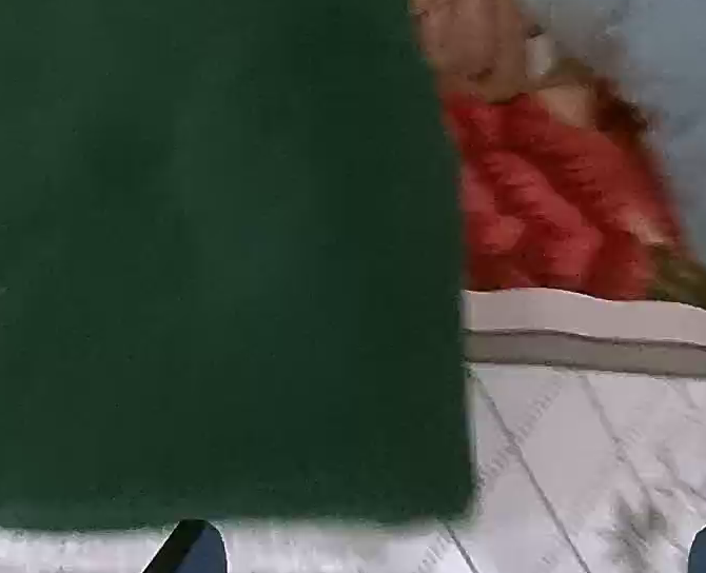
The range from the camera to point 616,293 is 531 mm.
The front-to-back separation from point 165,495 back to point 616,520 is 113 mm.
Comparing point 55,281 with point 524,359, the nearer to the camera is point 55,281.
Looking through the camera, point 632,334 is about 513 mm away.
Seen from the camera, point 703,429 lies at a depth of 465 mm.
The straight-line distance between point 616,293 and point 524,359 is 107 mm.
